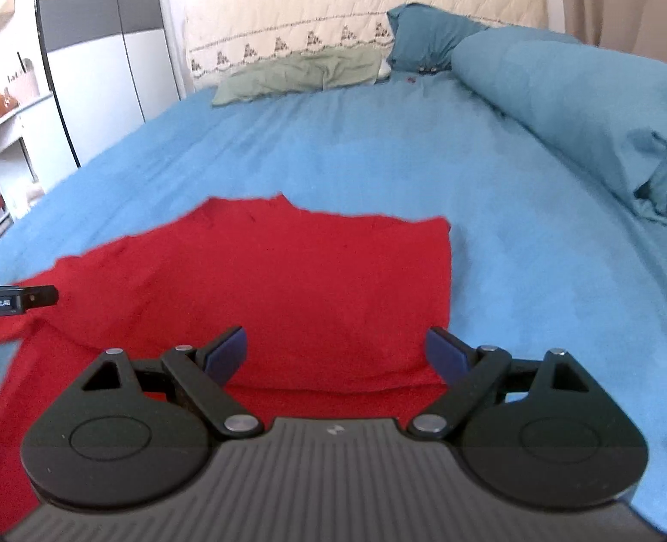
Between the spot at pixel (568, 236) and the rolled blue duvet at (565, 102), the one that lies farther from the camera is the rolled blue duvet at (565, 102).
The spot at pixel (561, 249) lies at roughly 23.4 cm from the camera.
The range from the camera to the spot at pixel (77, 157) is 82.7 cm.
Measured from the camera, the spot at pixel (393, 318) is 20.4 cm away.
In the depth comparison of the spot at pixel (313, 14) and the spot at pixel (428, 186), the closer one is the spot at pixel (428, 186).
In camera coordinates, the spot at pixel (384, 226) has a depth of 28.2 cm.
